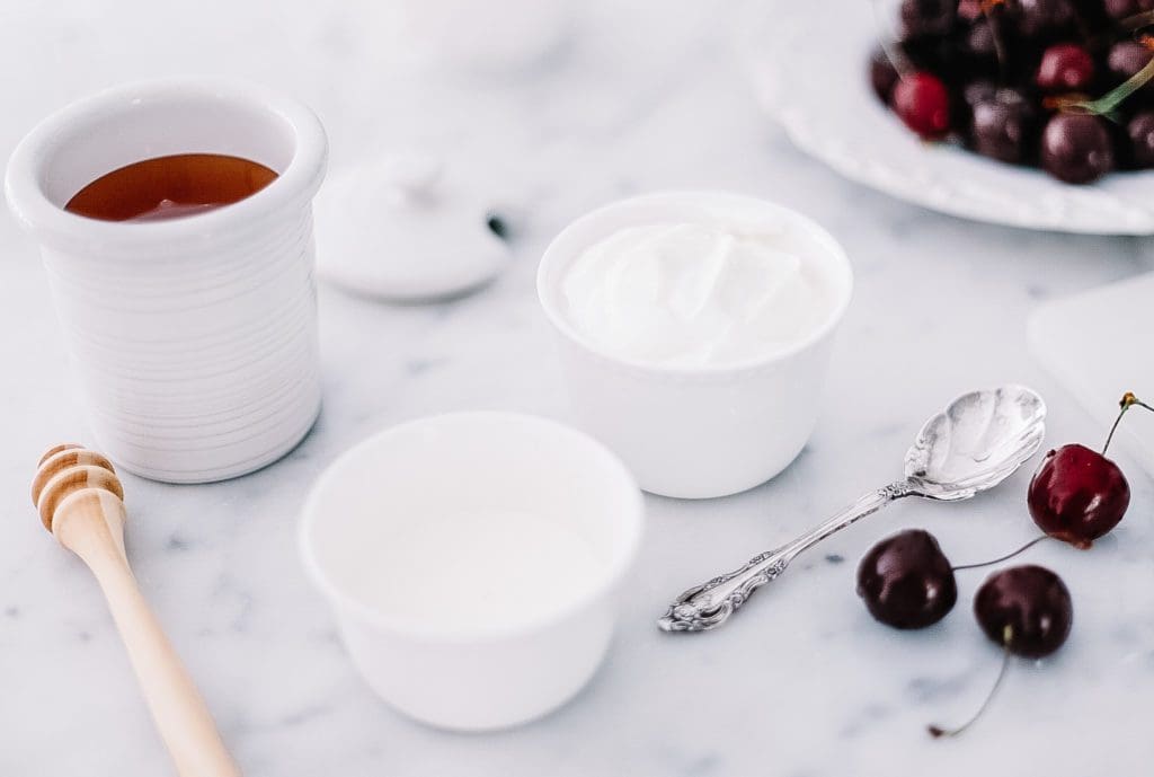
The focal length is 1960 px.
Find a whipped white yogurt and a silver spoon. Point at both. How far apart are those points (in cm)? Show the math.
Whipped white yogurt: at (695, 294), depth: about 47.4 cm
Silver spoon: at (930, 475), depth: about 49.3 cm
Difference across the image: about 7.5 cm
Depth difference = 49.3 - 47.4 = 1.9 cm
Straight-line distance = sqrt(difference across the image^2 + depth difference^2) = sqrt(7.5^2 + 1.9^2) = 7.7 cm
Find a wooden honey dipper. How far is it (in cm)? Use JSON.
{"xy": [150, 652], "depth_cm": 42.9}
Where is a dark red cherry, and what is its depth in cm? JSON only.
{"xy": [1018, 623], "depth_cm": 44.2}
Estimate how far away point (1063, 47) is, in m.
0.565
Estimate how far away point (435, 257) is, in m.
0.567
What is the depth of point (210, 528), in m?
0.487
